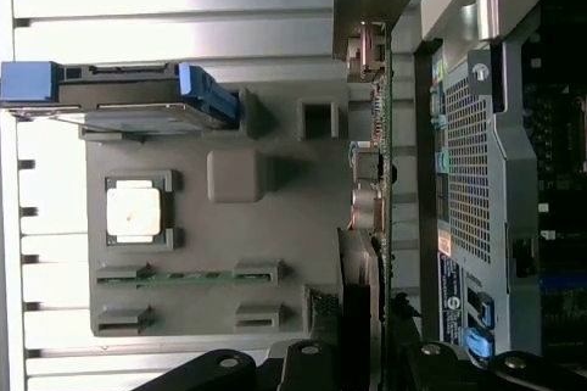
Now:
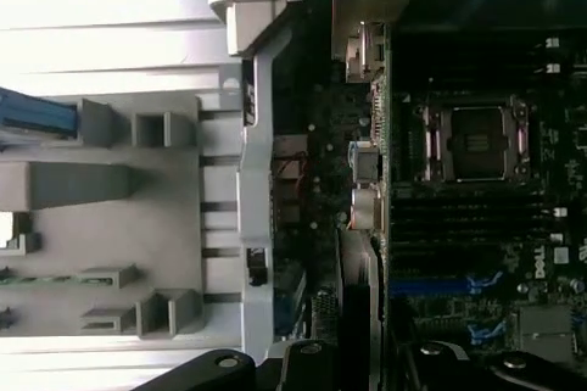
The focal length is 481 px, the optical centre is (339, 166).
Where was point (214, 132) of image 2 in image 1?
[361, 123]
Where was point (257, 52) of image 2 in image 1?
[507, 38]
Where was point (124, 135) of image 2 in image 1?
[275, 126]
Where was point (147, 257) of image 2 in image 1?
[294, 252]
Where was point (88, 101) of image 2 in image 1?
[247, 89]
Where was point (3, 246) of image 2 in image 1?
[149, 241]
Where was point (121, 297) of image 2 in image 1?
[269, 294]
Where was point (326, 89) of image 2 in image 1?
hidden
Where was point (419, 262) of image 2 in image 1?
[579, 254]
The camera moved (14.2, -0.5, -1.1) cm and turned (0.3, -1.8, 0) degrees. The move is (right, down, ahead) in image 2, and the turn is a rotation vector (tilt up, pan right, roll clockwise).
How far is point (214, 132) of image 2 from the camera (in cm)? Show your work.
Match in image 1: (361, 123)
Lens distortion: small
Without the rotation = (361, 123) rotated by (-0.3, 1.8, 0) degrees = (376, 125)
Shift in x = 376 − 214 = 162 px
Pixels from centre = 376 − 339 = 37 px
Depth = (focal length × move right − pixels from centre × move ahead) ÷ shift = (481 × 14.2 − 37 × (-1.1)) ÷ 162 = (6830.2 − (-40.7)) ÷ 162 = 6870.9 ÷ 162 = 42.4 cm
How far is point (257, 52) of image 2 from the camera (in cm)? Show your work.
Match in image 1: (507, 38)
Lens distortion: small
Without the rotation = (507, 38) rotated by (-0.3, 1.8, 0) degrees = (524, 39)
Shift in x = 524 − 257 = 267 px
Pixels from centre = 524 − 339 = 185 px
Depth = (focal length × move right − pixels from centre × move ahead) ÷ shift = (481 × 14.2 − 185 × (-1.1)) ÷ 267 = (6830.2 − (-203.5)) ÷ 267 = 7033.7 ÷ 267 = 26.3 cm
